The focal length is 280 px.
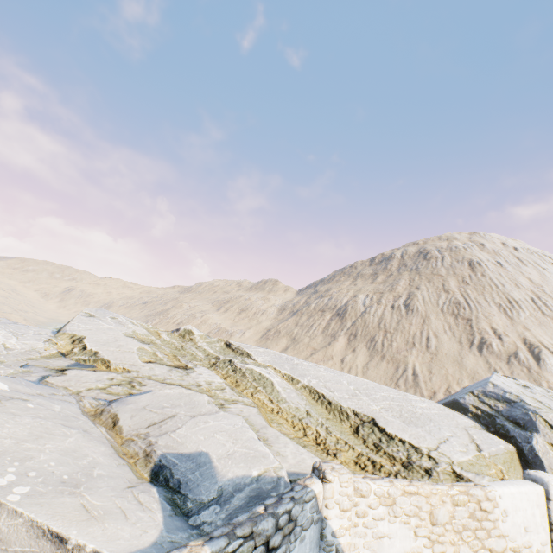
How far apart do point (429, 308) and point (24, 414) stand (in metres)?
58.7

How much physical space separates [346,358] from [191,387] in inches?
1577

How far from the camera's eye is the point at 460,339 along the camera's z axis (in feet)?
144

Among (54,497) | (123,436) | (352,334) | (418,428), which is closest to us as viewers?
(54,497)

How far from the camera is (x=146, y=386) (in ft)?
31.5

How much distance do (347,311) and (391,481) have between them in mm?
55413

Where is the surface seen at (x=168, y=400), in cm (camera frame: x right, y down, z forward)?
(-280, 323, 720)

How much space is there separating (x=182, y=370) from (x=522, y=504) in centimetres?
1102

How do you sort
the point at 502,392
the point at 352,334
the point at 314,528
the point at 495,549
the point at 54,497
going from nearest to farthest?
the point at 54,497 → the point at 314,528 → the point at 495,549 → the point at 502,392 → the point at 352,334

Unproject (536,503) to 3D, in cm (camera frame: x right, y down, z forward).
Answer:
(665, 581, 708)

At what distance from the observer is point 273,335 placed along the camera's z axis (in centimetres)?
6244

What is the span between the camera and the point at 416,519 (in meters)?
6.15

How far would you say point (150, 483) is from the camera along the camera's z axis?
5.12 m

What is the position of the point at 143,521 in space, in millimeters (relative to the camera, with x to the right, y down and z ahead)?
(-2039, 3765, 4250)

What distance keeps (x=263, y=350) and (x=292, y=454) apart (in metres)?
6.78

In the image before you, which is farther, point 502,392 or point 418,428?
point 502,392

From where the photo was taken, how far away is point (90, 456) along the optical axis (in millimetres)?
4973

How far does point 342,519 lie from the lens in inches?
219

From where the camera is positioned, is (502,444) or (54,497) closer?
(54,497)

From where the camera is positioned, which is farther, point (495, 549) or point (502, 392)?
point (502, 392)

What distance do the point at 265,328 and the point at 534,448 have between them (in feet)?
199

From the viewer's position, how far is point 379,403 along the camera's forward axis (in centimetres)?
1218

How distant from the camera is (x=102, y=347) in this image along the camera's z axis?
1141 centimetres
